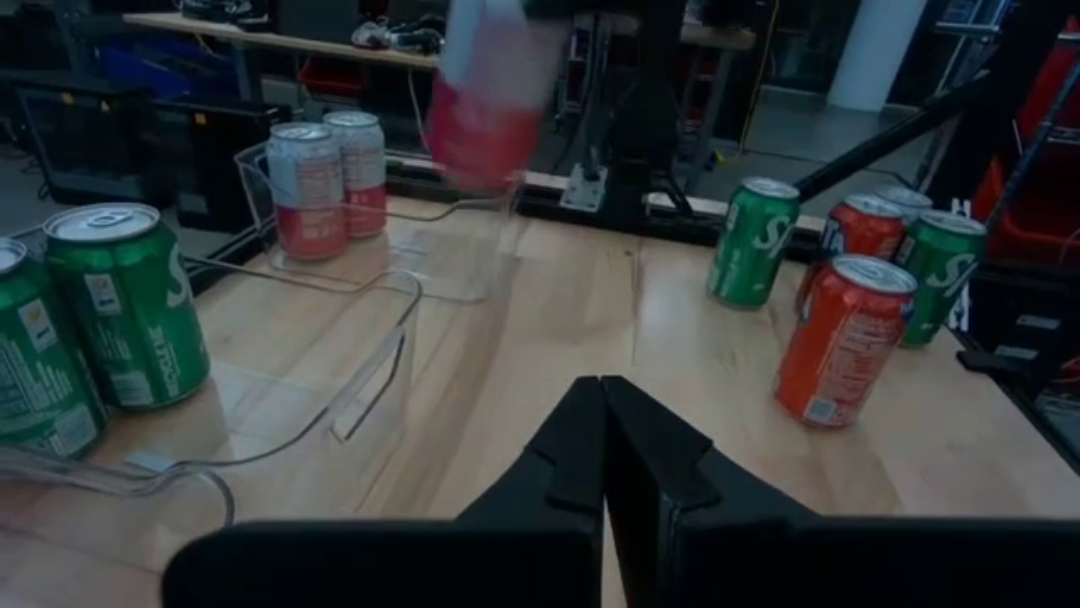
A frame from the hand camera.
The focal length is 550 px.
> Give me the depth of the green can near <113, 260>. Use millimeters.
305 millimeters.
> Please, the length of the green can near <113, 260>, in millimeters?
131 millimeters.
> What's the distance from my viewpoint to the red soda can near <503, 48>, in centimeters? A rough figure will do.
28 centimeters.
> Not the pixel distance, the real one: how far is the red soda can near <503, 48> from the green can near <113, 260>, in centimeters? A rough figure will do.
25 centimeters.
